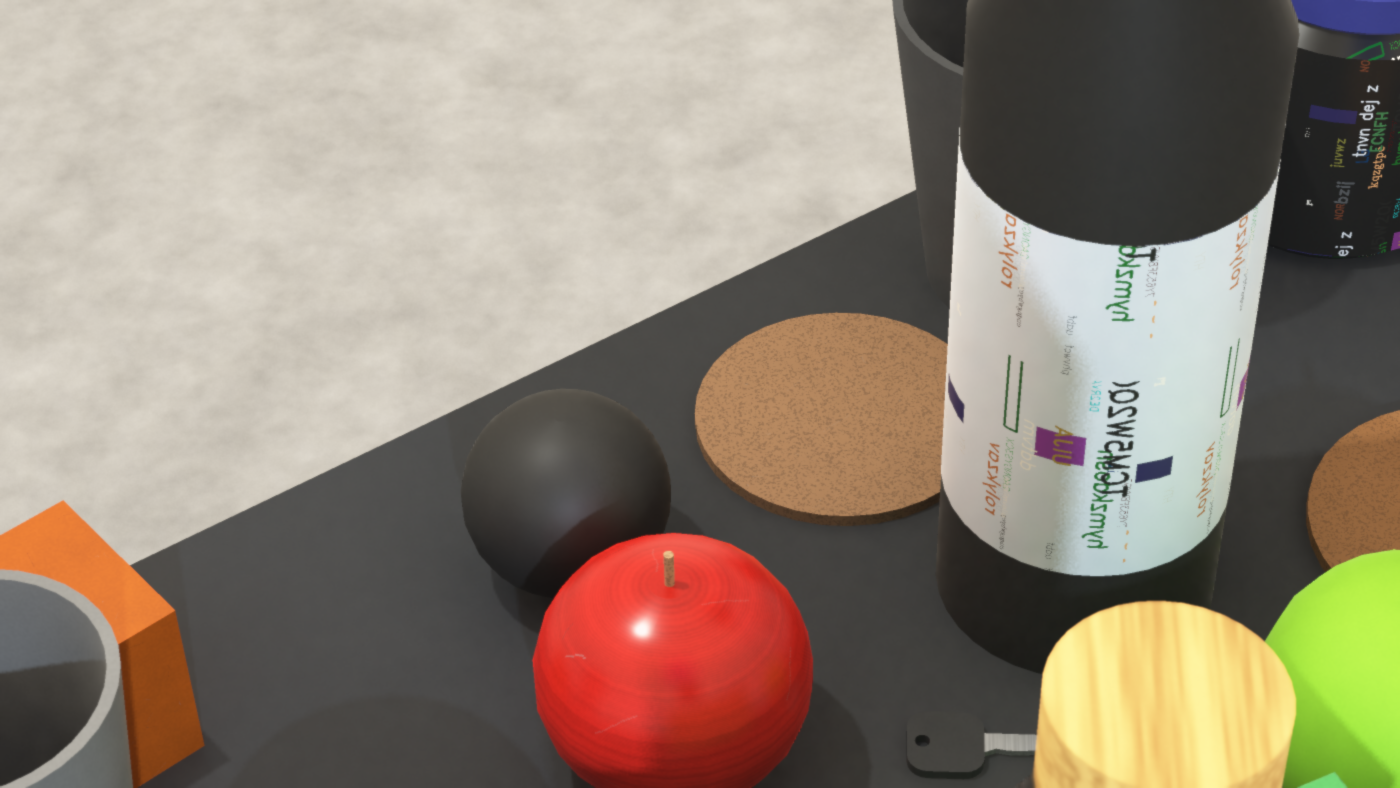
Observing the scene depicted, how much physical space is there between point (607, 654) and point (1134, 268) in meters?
0.16

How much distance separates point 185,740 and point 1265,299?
351 mm

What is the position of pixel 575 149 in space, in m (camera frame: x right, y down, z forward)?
(-0.103, -0.202, 2.324)

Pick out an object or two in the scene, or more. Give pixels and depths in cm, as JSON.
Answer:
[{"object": "coaster", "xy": [828, 418], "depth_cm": 81.6}]

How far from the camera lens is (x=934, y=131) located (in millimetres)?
802

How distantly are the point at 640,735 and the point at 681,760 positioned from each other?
0.47 inches

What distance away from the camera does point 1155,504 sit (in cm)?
70.5

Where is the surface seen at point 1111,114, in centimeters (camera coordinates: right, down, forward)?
(9.1, -6.2, 62.0)

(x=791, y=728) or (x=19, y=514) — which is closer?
(x=791, y=728)

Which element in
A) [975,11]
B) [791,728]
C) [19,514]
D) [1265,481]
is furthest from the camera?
[19,514]

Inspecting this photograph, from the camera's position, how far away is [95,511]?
6.655 ft

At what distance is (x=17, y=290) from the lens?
220.8cm

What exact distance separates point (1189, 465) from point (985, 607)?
0.245 ft

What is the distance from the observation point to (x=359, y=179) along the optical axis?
2.30 m

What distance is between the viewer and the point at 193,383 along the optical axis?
6.974ft

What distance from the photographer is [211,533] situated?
79.3cm

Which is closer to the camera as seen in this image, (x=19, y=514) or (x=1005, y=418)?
(x=1005, y=418)

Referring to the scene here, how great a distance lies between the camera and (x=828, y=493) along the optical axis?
0.79m
